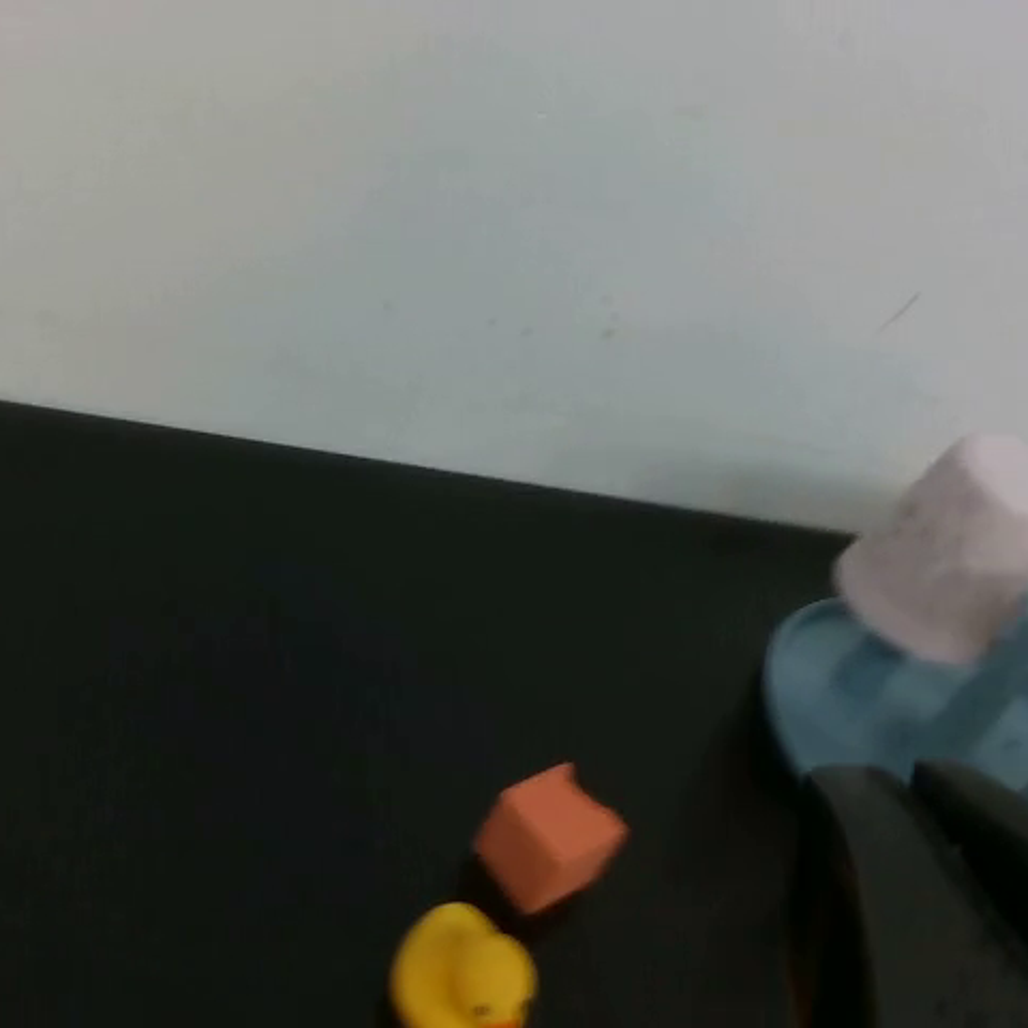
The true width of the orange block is 5.2 cm.
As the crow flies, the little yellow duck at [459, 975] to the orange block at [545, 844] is 6.8 cm.
